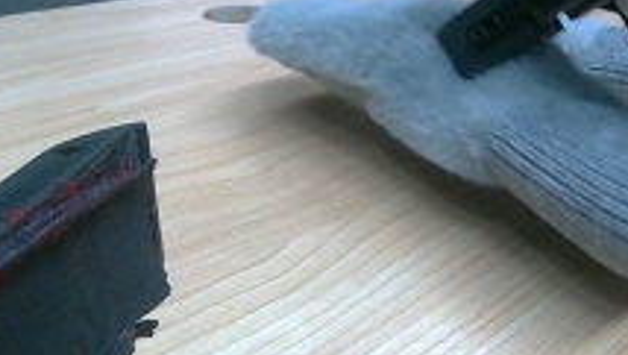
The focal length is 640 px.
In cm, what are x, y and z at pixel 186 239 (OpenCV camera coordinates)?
(-4.3, 2.1, 23.2)

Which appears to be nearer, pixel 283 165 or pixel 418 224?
pixel 418 224

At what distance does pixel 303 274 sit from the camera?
0.700 ft

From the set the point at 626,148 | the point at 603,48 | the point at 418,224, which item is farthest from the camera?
the point at 603,48

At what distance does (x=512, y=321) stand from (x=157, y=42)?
31.1 centimetres

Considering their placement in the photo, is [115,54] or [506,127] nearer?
[506,127]

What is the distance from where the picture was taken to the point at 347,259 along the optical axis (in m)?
0.218

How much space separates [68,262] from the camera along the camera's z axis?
0.244 feet

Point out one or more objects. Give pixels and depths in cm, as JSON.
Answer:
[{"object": "pinched mitten", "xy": [550, 130], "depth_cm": 19.6}]

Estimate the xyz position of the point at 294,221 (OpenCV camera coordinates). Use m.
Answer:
(-0.006, 0.016, 0.239)

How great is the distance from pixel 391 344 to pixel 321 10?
147 mm

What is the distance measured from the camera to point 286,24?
0.901 ft

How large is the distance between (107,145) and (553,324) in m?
0.150

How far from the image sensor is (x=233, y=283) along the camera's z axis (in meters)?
0.211

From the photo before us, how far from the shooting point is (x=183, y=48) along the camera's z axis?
0.410 meters

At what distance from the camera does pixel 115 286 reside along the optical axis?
84mm

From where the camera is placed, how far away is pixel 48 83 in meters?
0.359

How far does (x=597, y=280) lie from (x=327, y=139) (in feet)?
0.453
